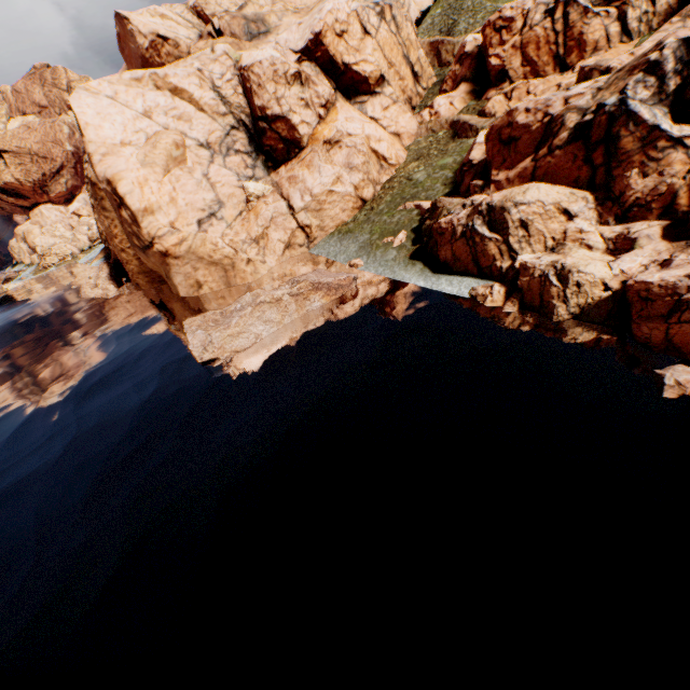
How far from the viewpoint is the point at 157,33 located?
138ft

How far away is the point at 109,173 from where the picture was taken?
3272cm

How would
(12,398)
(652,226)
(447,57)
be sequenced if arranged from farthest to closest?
1. (447,57)
2. (12,398)
3. (652,226)

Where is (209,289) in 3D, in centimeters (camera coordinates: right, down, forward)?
(-1337, -549, 3409)

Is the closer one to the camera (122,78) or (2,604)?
(2,604)

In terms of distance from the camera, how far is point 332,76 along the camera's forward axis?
40094 mm

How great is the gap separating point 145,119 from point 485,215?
3643 cm

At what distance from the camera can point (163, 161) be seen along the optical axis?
35094 millimetres

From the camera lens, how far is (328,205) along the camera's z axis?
3506 cm

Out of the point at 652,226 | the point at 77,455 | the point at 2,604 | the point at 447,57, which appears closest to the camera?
the point at 2,604

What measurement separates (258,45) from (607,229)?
45813 mm

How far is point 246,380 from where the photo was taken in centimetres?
2005

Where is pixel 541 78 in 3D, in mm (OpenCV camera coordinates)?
(20282, -27505, 35562)

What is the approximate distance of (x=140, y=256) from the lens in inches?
1447

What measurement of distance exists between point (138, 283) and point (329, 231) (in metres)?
23.6

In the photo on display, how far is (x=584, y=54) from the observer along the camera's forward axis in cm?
3284

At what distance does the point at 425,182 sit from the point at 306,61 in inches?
831

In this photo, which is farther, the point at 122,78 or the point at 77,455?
the point at 122,78

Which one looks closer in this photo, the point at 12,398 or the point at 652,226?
the point at 652,226

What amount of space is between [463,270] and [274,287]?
52.9 feet

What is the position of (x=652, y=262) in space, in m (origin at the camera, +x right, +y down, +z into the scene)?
(13.43, -3.60, 15.05)

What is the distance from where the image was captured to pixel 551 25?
33938 millimetres

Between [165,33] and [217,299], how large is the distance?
36.5m
